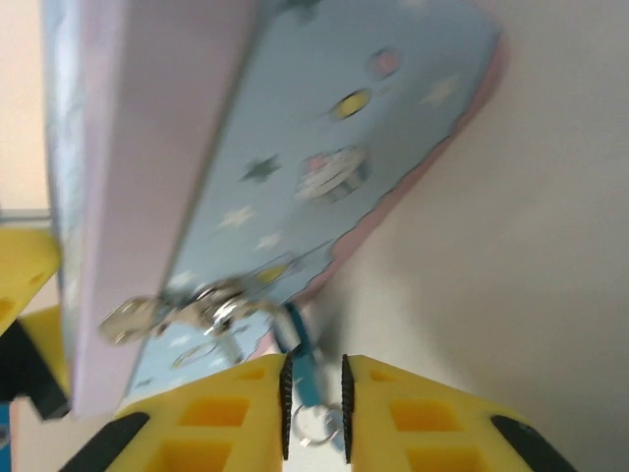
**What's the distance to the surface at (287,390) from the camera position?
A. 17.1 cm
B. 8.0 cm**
B

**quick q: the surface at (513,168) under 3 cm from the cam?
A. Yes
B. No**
B

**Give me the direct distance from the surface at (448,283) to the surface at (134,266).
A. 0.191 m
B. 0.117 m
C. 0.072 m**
C

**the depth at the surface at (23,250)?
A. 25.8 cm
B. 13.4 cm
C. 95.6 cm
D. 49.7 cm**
B

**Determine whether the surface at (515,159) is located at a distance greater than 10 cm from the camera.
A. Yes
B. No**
B

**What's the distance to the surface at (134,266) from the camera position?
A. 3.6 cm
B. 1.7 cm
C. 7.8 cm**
C

